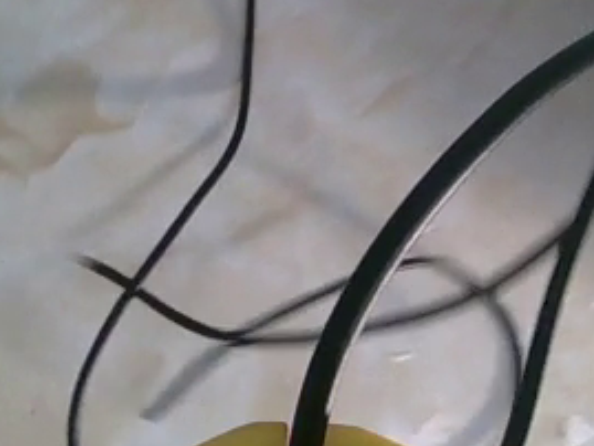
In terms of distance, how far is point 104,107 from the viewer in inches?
10.25

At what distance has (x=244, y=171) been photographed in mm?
276

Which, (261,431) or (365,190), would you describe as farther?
(365,190)

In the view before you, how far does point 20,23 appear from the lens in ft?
0.826

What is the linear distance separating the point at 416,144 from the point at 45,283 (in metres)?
0.132

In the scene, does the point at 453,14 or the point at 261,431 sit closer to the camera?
the point at 261,431

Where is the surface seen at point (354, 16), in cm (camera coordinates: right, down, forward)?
(2.0, -7.1, 29.4)

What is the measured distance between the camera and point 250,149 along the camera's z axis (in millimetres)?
278

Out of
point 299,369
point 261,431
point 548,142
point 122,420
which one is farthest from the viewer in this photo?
point 548,142

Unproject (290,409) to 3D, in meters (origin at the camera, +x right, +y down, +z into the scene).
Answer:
(-0.002, 0.058, 0.278)

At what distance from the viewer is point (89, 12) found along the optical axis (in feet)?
0.852

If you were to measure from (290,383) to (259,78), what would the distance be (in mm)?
98

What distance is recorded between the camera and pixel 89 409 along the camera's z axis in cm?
25.4

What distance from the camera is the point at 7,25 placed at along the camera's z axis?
0.250m

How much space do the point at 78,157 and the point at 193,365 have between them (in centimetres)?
7.1

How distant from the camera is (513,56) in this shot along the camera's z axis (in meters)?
0.319

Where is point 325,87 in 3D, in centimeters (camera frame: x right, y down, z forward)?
(1.0, -4.6, 28.9)

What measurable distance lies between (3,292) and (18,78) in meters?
0.062

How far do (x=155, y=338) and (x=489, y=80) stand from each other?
0.494ft

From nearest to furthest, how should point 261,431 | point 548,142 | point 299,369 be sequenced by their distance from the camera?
point 261,431, point 299,369, point 548,142

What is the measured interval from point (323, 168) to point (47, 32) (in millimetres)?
97

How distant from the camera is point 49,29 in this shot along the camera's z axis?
0.255 m
